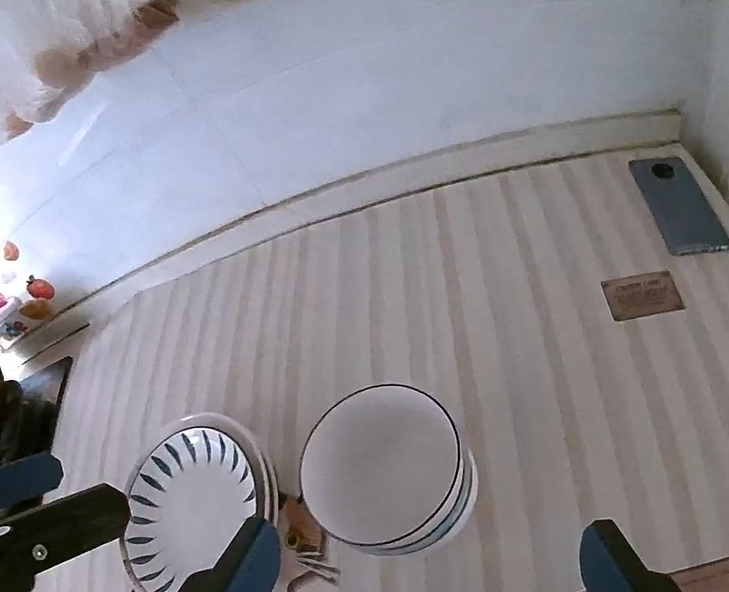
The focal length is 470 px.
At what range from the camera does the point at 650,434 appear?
0.331 meters

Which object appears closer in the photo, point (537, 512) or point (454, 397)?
point (537, 512)

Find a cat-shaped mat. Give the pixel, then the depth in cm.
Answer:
(298, 553), 38.2 cm

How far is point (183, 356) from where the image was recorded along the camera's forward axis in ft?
1.937

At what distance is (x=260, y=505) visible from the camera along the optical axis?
38.9 cm

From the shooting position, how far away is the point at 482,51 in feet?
1.492

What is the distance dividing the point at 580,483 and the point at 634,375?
11.2 cm

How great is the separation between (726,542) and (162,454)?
0.544 m

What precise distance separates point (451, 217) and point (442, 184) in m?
0.062

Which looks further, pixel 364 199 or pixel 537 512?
pixel 364 199

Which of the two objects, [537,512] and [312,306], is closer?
[537,512]

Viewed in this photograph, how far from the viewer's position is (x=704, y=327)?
1.201 feet

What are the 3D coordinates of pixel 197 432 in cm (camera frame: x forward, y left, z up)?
(45.1, 17.4, -13.0)

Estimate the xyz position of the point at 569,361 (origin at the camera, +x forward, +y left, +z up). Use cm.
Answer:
(39.8, -18.4, -5.5)

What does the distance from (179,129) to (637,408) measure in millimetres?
566

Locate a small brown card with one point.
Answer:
(642, 294)

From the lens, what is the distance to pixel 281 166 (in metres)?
0.576

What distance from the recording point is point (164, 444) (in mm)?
461

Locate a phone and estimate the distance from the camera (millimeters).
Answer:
(677, 202), 459 millimeters

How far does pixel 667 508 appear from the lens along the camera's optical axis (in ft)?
0.952
